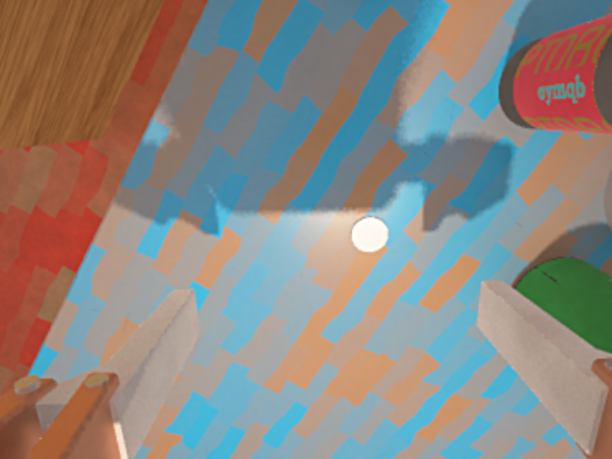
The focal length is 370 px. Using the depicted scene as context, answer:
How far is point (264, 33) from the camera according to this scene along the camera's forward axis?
0.600ft

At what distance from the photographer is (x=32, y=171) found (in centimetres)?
97.6

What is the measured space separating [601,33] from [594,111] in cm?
2.5

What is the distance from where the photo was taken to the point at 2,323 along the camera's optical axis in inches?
43.94

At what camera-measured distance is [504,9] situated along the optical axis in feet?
0.578

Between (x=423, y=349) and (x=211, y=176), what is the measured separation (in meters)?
0.168

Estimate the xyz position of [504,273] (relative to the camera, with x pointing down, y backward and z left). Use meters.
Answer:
(0.027, -0.216, -0.118)

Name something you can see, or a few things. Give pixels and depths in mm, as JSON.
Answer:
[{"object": "coin", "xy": [369, 234], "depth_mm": 209}]

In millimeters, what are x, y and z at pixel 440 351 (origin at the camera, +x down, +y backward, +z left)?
(79, -233, -87)

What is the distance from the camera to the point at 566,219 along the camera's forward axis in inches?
8.07

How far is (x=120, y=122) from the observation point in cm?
93.2

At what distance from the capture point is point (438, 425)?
250 millimetres

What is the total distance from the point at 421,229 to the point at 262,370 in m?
0.137

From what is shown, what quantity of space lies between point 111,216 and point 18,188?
101.5 centimetres

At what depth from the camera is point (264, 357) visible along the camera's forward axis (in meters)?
0.238
